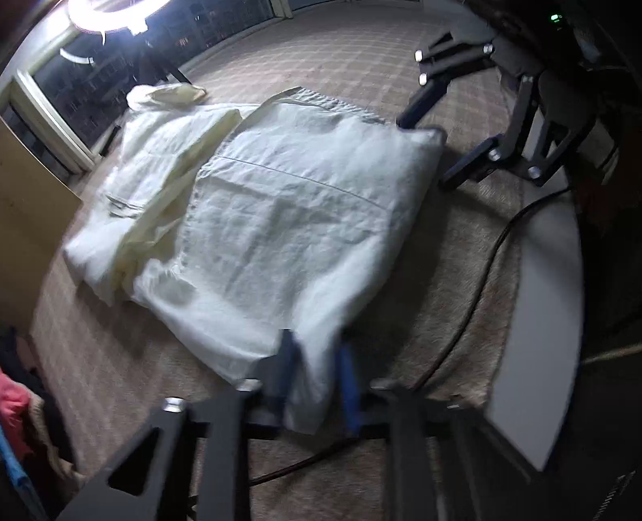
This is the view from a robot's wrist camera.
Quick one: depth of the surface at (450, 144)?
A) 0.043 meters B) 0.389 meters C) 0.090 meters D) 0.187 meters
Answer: D
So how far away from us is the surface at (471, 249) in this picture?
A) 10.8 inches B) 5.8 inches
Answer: B
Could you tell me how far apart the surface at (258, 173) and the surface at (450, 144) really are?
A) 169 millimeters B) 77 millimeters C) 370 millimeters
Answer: A
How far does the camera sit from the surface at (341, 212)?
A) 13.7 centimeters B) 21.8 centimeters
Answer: A
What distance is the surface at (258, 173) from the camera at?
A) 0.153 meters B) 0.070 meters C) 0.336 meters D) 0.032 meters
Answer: A
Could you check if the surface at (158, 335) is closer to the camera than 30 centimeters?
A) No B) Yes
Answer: B
